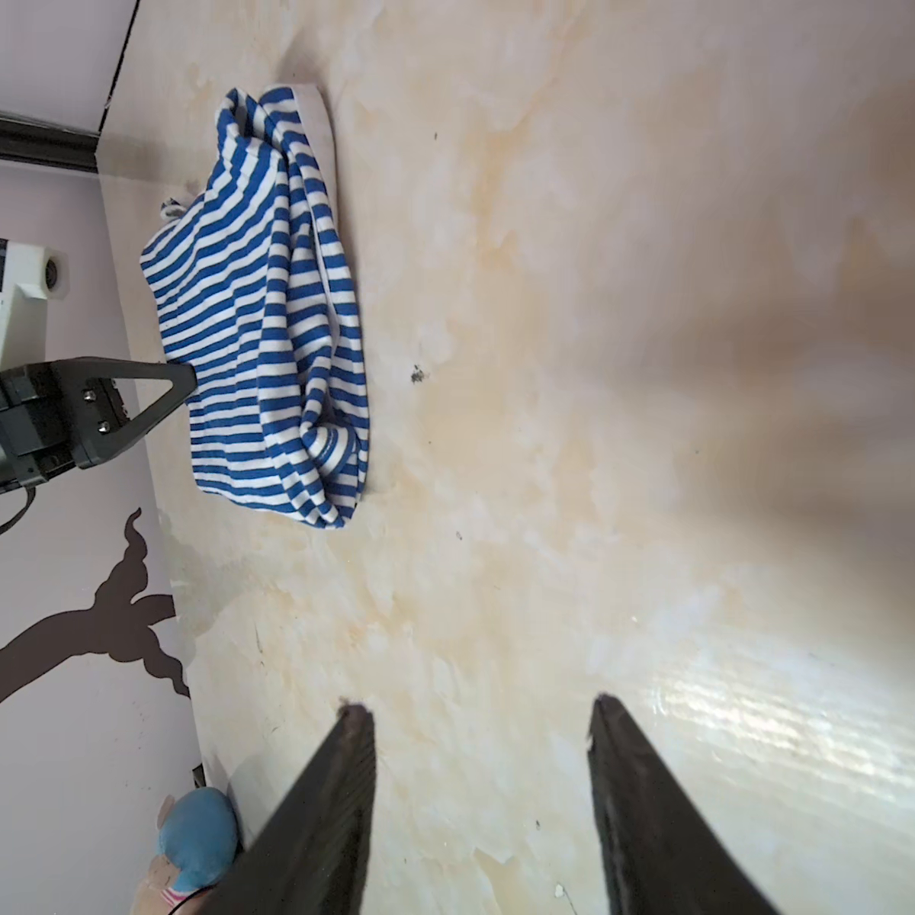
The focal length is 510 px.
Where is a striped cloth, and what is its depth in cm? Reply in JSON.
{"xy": [268, 316], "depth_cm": 23.0}
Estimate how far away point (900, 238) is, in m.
0.091
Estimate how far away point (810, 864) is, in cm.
11.7
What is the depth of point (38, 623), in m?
0.575
